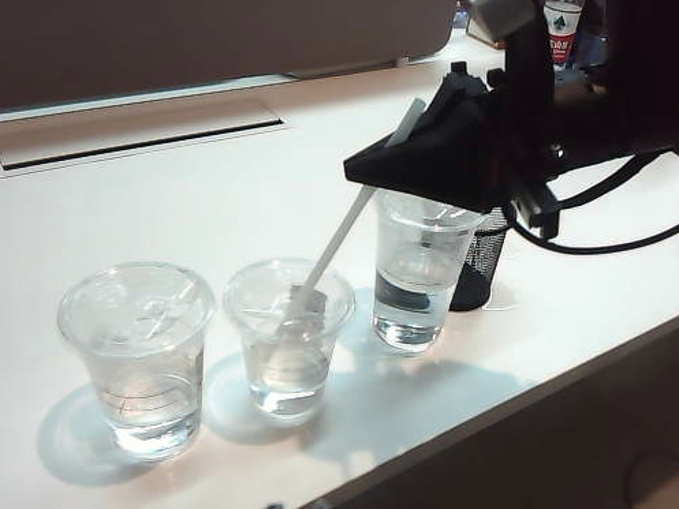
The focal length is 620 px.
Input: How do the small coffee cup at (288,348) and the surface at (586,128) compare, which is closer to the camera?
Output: Should be the surface at (586,128).
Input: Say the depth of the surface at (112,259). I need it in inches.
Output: The surface at (112,259) sits about 25.5 in away.
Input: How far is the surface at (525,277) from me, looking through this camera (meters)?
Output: It's about 0.676 m away.
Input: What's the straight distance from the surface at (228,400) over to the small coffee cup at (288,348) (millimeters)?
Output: ~95 mm
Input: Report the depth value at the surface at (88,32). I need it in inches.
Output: About 33.8 in from the camera.
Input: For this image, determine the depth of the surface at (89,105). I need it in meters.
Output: Its depth is about 0.935 m.
